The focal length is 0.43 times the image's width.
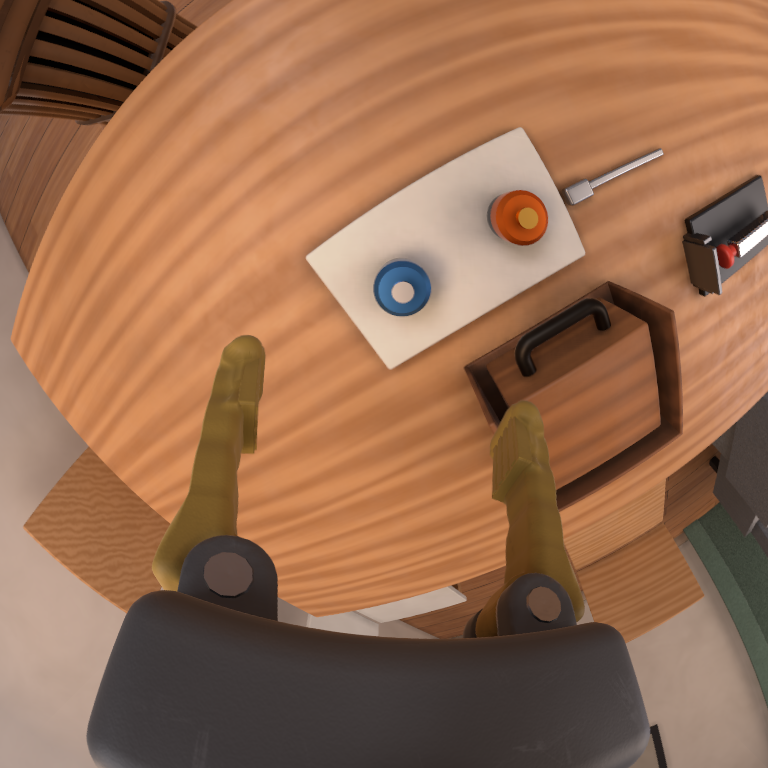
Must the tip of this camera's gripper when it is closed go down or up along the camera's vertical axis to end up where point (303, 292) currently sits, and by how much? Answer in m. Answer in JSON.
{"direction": "up", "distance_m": 0.088}

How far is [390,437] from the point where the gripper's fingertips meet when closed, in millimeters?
234

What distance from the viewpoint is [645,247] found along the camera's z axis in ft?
0.817

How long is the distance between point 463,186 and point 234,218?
0.200 meters

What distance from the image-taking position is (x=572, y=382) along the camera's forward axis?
0.231 m

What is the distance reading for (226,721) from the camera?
2.0 cm

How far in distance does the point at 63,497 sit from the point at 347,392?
3.096ft

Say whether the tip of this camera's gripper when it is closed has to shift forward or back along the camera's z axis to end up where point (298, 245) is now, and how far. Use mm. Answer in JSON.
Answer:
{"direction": "forward", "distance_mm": 130}

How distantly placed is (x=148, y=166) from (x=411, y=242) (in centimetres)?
27.5

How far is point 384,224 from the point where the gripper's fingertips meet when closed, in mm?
174

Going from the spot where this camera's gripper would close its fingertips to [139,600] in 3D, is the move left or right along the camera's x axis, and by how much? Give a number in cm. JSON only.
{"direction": "left", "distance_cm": 3.5}

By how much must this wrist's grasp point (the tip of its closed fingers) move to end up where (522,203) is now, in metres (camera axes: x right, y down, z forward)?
(0.101, -0.138, 0.069)

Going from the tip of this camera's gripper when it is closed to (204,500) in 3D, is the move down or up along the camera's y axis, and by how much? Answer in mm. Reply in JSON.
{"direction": "down", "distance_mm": 20}

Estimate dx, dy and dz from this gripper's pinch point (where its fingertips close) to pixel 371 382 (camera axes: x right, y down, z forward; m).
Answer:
(-0.014, -0.007, 0.194)

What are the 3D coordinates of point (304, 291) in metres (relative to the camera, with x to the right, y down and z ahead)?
(-0.072, -0.084, 0.286)

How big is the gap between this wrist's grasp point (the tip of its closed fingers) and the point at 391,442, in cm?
23.8

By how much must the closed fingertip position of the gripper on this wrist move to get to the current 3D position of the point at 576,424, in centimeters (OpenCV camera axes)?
(16.4, 2.9, 11.5)

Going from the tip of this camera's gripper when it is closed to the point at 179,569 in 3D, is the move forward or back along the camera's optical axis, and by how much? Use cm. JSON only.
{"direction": "back", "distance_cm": 8.9}

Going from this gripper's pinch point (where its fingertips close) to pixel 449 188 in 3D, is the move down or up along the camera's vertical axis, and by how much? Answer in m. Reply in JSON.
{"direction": "up", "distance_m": 0.162}

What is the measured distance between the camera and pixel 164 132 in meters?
0.202
